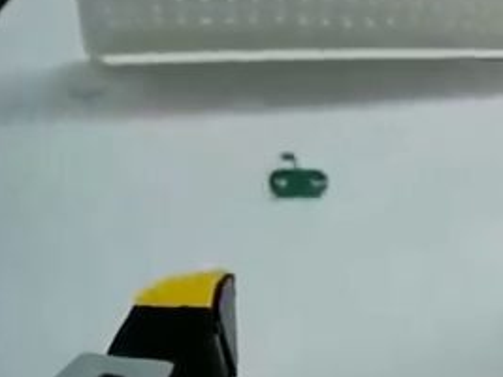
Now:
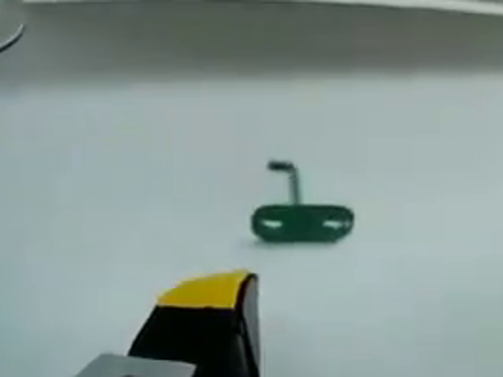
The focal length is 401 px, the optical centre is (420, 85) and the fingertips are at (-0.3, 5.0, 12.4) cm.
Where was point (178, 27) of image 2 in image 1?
[221, 80]
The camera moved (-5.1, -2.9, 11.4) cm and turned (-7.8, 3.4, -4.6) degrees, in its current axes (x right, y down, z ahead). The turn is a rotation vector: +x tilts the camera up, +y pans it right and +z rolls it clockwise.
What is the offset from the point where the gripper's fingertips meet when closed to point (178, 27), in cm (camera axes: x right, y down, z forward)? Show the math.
In image 1: (221, 80)
Lens distortion: too large to triangulate
Depth: about 22.3 cm
Right of the camera: about -15.7 cm
Down from the camera: about -3.8 cm
Offset = (right, down, depth) - fingertips = (-15.7, -3.8, 22.3) - (-0.3, 5.0, 12.4) = (-15.4, -8.8, 9.9) cm
Between the fingers? no
